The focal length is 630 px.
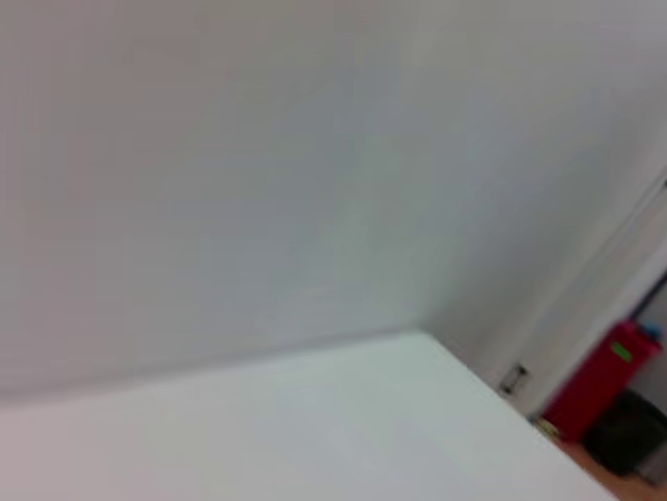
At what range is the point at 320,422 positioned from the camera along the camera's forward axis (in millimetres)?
617

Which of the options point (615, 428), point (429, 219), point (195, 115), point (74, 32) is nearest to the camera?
point (74, 32)

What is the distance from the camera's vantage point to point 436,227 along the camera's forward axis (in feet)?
2.324

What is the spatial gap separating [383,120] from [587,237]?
0.654 m

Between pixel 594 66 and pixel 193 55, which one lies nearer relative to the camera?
pixel 193 55

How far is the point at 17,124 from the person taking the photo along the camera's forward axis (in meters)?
0.329

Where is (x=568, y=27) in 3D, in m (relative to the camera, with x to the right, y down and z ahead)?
(0.242, -0.226, 0.642)

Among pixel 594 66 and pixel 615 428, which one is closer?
pixel 594 66

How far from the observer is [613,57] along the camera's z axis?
0.743 m

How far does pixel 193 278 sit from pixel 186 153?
11.6cm

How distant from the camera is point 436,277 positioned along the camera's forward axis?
0.785 metres

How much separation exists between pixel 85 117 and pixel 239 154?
119 millimetres

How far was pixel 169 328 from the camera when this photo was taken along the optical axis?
0.510 meters

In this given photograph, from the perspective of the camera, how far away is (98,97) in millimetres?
346

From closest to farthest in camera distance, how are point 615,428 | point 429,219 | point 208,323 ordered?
point 208,323, point 429,219, point 615,428

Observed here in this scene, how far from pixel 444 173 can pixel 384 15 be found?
22.2 centimetres

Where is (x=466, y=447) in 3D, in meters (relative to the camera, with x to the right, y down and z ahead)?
(0.157, 0.218, 0.717)

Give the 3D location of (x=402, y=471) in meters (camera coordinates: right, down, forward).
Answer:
(0.073, 0.210, 0.616)

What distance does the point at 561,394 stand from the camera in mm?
1302

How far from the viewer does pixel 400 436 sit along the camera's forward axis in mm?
667

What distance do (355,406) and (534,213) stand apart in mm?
381

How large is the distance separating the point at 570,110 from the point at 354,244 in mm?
332

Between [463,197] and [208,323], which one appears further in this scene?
[463,197]
